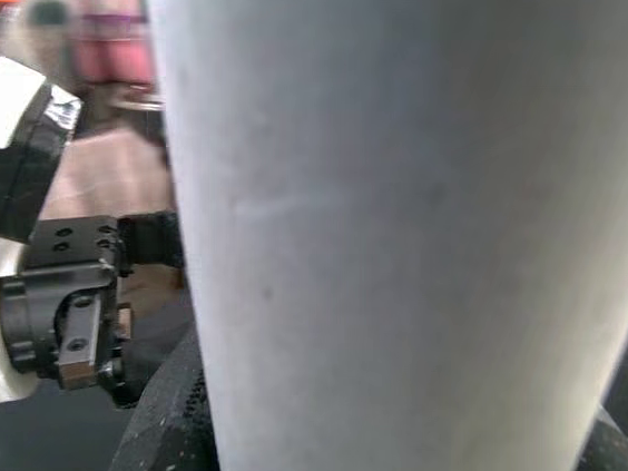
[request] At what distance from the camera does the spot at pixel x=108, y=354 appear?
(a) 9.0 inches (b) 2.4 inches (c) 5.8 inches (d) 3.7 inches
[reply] c
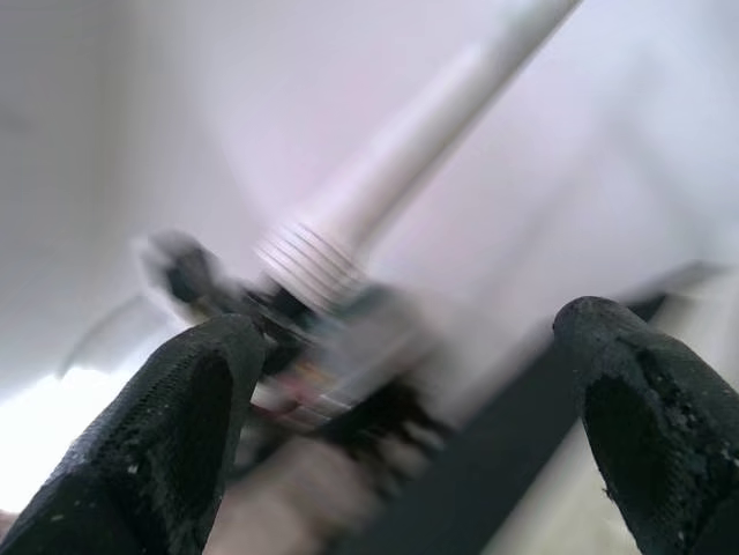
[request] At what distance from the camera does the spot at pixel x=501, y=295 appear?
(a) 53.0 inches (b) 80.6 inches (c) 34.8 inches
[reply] c
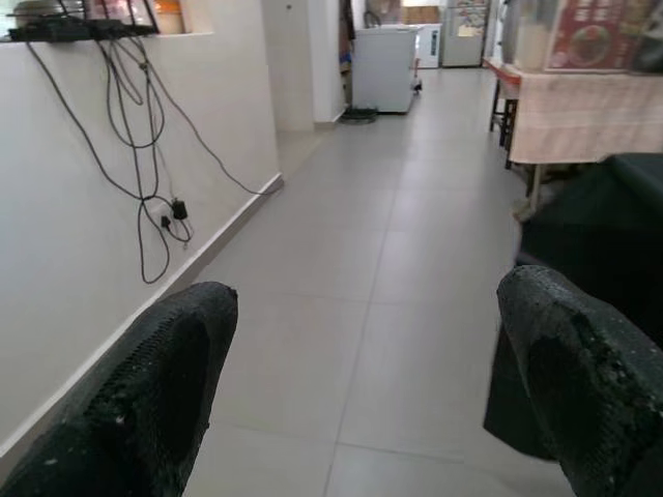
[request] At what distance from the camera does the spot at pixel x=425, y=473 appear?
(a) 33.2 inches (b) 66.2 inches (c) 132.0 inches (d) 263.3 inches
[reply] a
